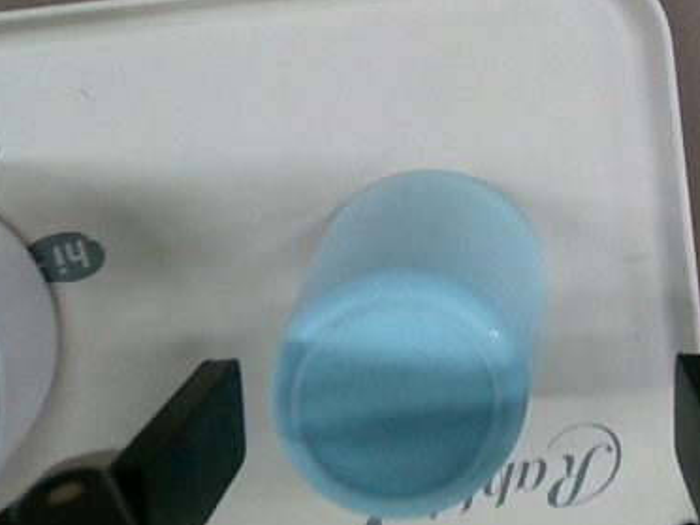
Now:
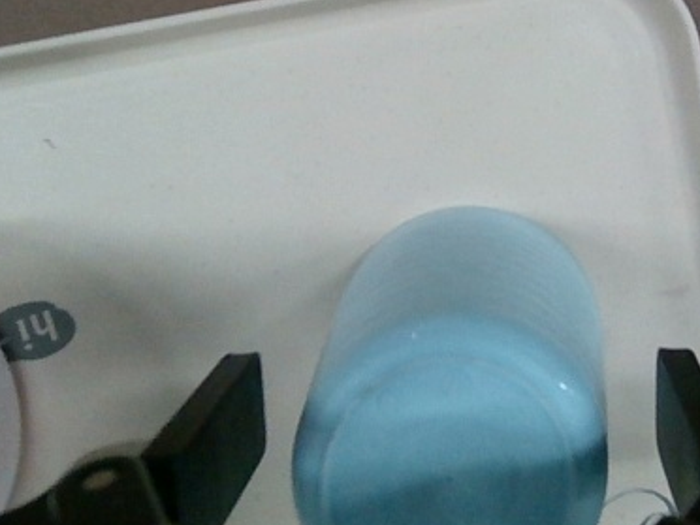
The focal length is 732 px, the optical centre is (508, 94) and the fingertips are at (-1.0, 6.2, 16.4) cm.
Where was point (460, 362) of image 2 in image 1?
[414, 308]
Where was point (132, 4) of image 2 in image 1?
out of view
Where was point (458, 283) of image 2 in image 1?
[419, 242]
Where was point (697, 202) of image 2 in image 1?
[658, 181]
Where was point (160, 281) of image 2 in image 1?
[178, 219]
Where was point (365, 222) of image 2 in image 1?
[350, 177]
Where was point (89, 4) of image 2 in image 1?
out of view
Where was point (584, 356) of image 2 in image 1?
[519, 311]
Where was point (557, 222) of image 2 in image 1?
[523, 191]
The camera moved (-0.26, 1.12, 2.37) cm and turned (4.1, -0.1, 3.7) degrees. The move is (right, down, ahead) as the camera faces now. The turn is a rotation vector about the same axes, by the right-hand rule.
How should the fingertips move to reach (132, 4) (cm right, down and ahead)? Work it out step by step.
In image 1: out of view, so can't triangulate
Estimated depth ≈ 20.9 cm
Right of the camera = (x - centre x) · depth / focal length = (132 - 508) · 20.9 / 732 = -10.7 cm
Down from the camera = (y - centre y) · depth / focal length = (4 - 94) · 20.9 / 732 = -2.6 cm
Offset = (right, down, depth) - fingertips = (-10.7, -2.6, 20.9) - (-1.0, 6.2, 16.4) = (-9.7, -8.8, 4.5) cm
Between the fingers? no
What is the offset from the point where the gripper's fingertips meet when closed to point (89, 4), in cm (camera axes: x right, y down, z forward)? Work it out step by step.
In image 1: out of view, so can't triangulate
Estimated depth ≈ 20.9 cm
Right of the camera = (x - centre x) · depth / focal length = (89 - 508) · 20.9 / 732 = -12.0 cm
Down from the camera = (y - centre y) · depth / focal length = (4 - 94) · 20.9 / 732 = -2.6 cm
Offset = (right, down, depth) - fingertips = (-12.0, -2.6, 20.9) - (-1.0, 6.2, 16.4) = (-11.0, -8.8, 4.5) cm
Between the fingers? no
